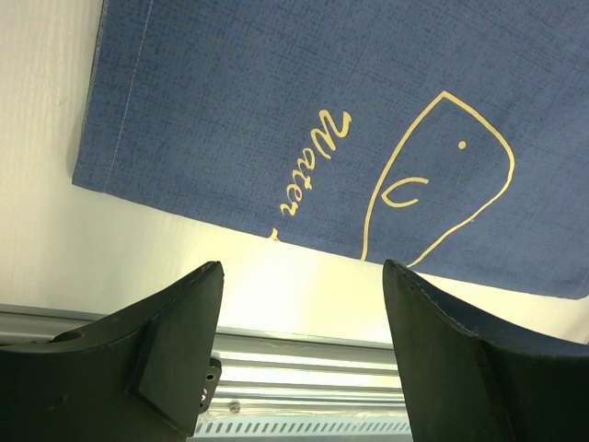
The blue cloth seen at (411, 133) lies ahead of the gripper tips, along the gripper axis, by 14.6 cm.
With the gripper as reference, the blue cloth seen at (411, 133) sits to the right.
